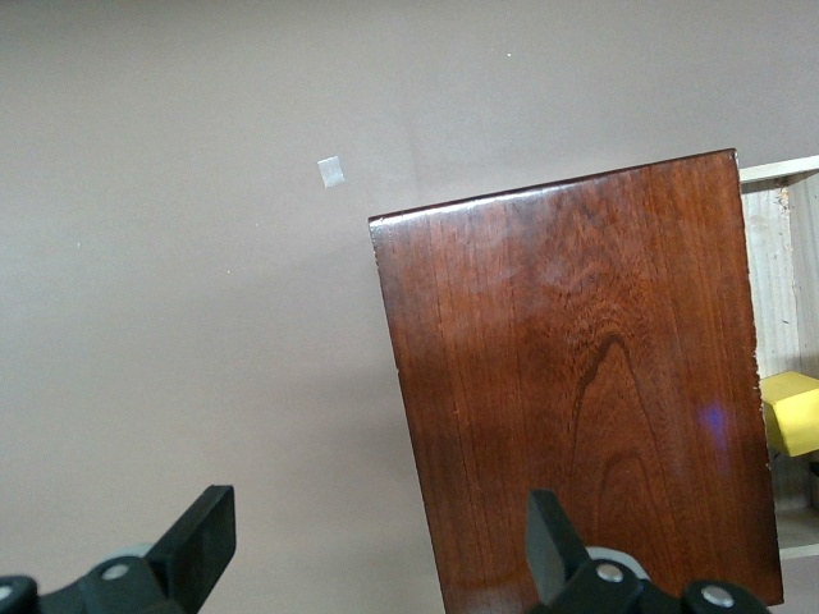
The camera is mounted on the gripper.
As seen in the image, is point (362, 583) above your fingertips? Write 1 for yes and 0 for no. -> 0
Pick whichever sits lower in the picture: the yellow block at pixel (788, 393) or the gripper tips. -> the gripper tips
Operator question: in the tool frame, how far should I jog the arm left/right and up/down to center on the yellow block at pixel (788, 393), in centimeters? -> 32.2cm right, then 2.6cm down
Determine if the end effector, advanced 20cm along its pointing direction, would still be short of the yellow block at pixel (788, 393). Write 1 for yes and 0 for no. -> 1
